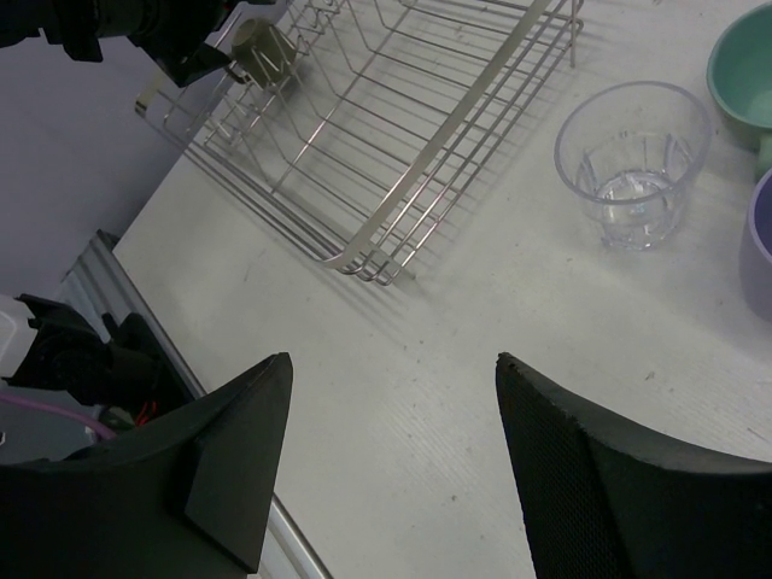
Q: Should a hand pushing the mint-green mug near [741, 59] toward the gripper rest on its left side, camera's view?
A: no
Q: Which direction in the picture, right or left, would the mint-green mug near [741, 59] travel if it were pushed directly toward the gripper?
A: left
